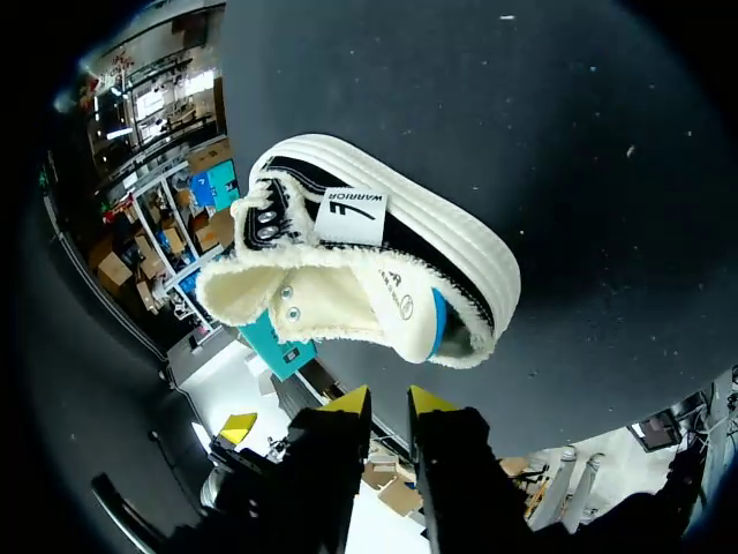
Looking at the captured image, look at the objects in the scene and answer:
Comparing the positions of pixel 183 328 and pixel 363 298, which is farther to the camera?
pixel 183 328

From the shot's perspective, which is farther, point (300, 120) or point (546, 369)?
point (300, 120)

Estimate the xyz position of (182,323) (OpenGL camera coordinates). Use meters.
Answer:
(-3.353, -0.487, -2.960)

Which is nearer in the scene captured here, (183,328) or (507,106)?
(507,106)

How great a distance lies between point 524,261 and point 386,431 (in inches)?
51.38

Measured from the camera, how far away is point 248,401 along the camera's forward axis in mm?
2946

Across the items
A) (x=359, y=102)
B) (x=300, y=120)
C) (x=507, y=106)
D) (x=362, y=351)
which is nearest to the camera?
(x=507, y=106)

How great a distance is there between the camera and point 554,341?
4.87 inches

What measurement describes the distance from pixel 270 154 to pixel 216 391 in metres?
4.18

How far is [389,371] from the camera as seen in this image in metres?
0.35

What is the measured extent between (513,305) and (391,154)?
117mm

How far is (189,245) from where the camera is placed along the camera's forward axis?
6.636 ft

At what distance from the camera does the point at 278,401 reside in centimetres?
299.8

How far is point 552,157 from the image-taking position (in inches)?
2.91

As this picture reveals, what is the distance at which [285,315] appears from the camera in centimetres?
16.6

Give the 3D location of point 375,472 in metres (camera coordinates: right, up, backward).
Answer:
(-0.066, -1.211, -1.324)

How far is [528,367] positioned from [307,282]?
0.17m

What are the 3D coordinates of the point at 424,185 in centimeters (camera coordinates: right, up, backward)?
(2.4, 6.6, -13.4)

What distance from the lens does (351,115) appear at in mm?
136

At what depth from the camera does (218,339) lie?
3.25 meters

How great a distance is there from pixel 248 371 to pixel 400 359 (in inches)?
147.01

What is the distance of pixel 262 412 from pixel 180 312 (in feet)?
6.28

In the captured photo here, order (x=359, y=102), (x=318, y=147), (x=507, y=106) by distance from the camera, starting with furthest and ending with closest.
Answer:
(x=318, y=147), (x=359, y=102), (x=507, y=106)
